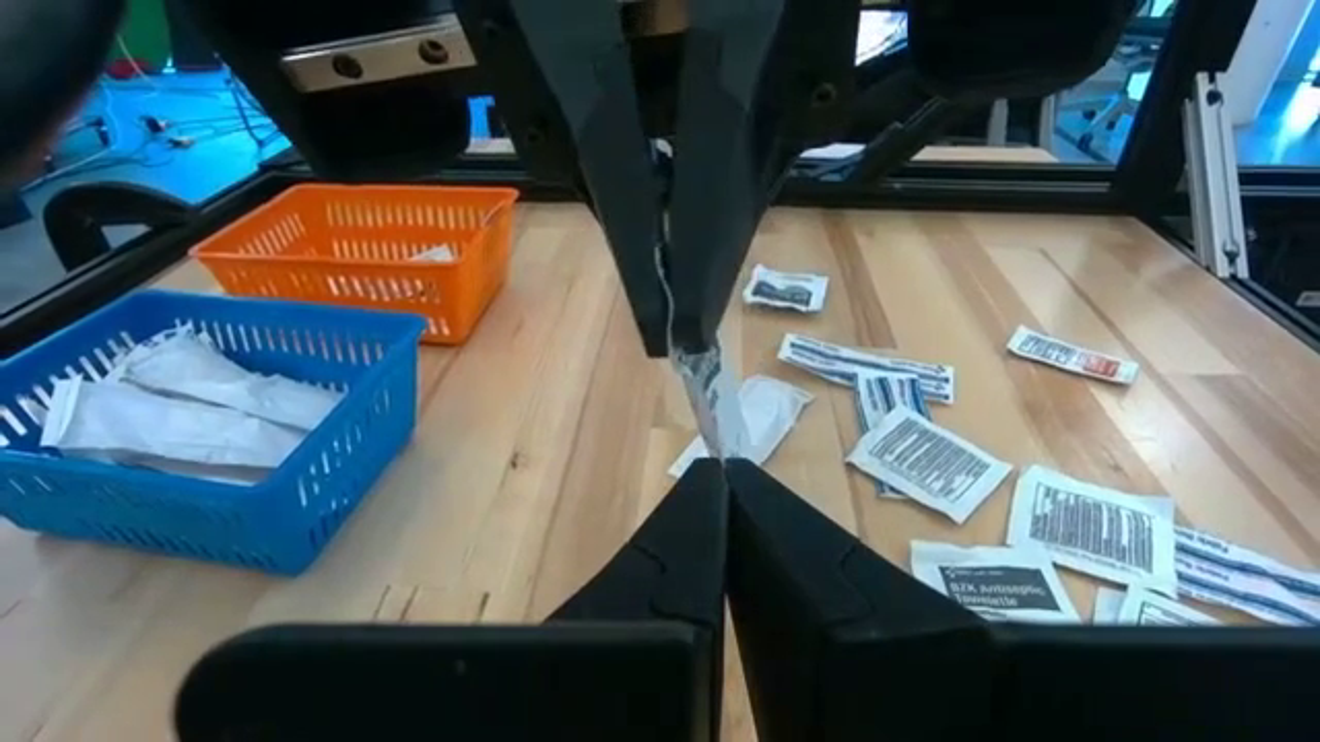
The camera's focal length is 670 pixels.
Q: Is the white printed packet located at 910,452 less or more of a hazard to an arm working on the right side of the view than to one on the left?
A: more
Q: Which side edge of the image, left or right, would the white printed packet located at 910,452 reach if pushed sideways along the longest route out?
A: left
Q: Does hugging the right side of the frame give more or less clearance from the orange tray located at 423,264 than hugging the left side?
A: more
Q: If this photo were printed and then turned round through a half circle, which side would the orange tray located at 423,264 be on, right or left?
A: right
